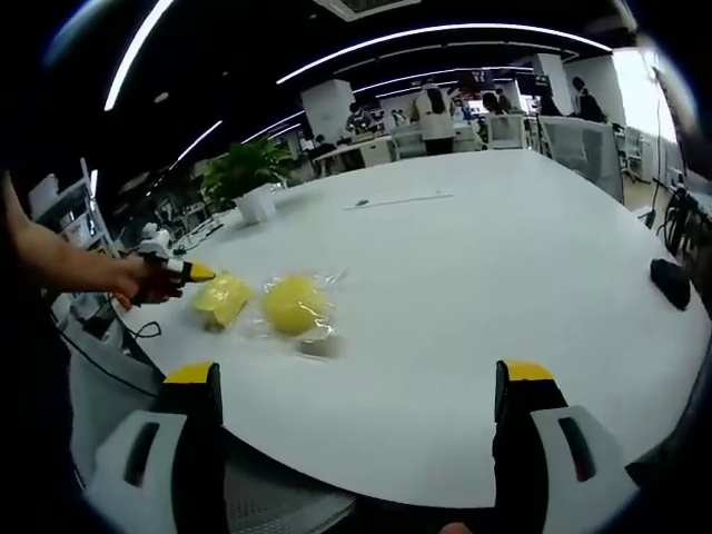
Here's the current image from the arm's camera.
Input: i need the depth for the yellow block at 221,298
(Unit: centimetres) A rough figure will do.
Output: Approx. 34cm.
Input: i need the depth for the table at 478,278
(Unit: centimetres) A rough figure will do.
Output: Approx. 27cm.
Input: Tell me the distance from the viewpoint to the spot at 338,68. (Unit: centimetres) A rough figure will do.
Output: Approx. 382cm.
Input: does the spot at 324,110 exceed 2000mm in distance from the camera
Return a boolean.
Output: True
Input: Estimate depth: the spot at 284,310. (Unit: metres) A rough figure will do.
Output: Approx. 0.27m.
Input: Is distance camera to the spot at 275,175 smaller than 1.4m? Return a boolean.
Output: True
